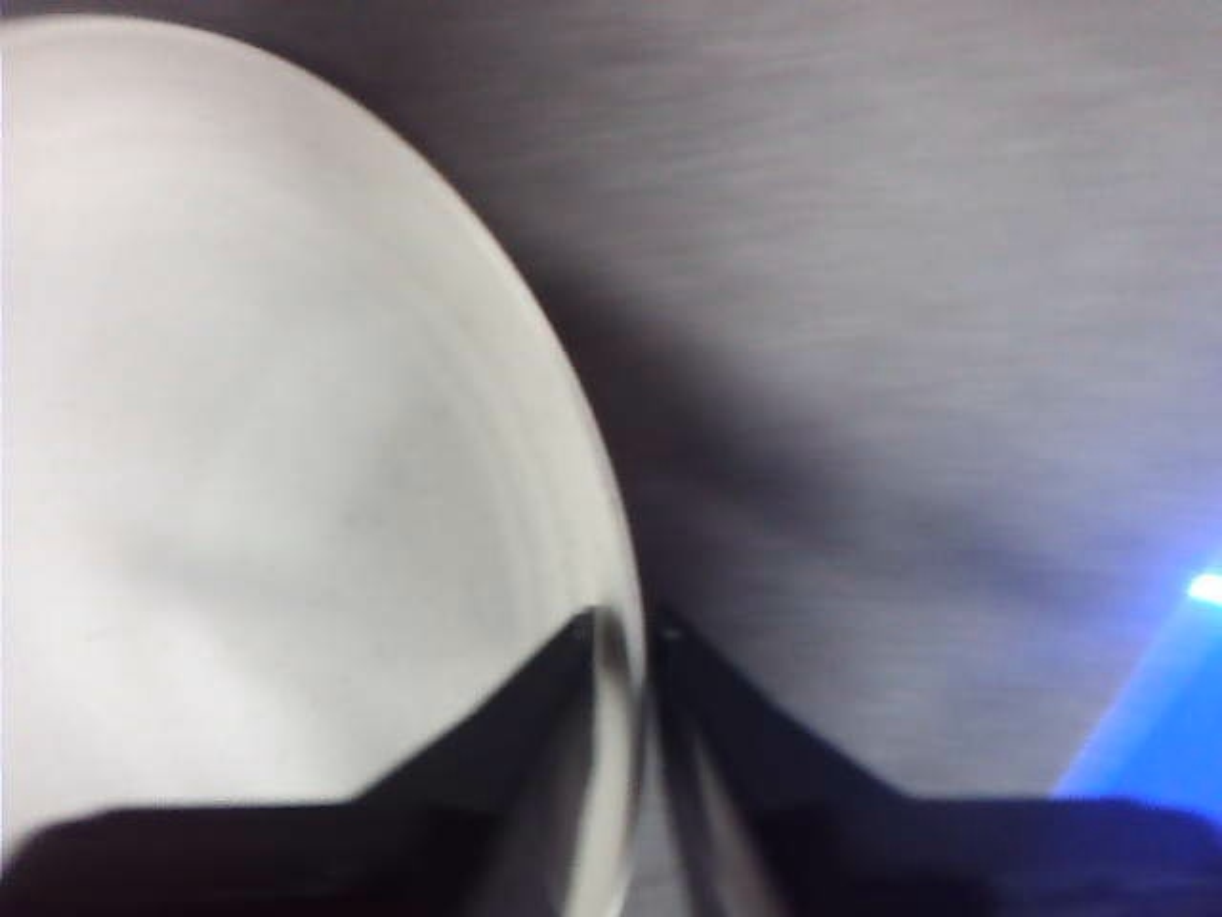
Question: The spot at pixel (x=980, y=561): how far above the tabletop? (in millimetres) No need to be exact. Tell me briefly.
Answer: It's 0 mm up.

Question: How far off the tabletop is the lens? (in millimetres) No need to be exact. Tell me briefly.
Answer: It's 153 mm up.

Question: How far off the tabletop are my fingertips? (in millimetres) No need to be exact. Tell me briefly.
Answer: I'd estimate 24 mm.

